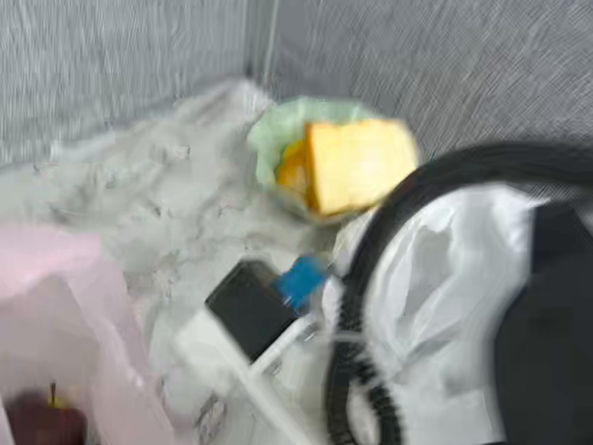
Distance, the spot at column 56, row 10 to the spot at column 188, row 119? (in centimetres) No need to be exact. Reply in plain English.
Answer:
Straight-line distance, the spot at column 56, row 10 to the spot at column 188, row 119: 21 cm.
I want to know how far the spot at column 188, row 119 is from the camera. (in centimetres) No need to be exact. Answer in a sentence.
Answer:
Looking through the camera, the spot at column 188, row 119 is about 69 cm away.
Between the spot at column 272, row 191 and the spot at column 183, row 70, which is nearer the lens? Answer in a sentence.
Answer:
Of the spot at column 183, row 70 and the spot at column 272, row 191, nearest the camera position is the spot at column 272, row 191.
